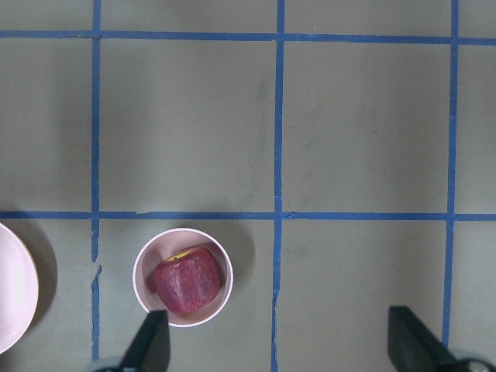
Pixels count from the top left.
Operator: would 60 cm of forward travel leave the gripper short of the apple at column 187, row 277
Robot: No.
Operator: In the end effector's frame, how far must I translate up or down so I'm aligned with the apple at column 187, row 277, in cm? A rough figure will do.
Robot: down 8
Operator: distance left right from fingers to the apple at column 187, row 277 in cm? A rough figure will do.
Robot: left 9
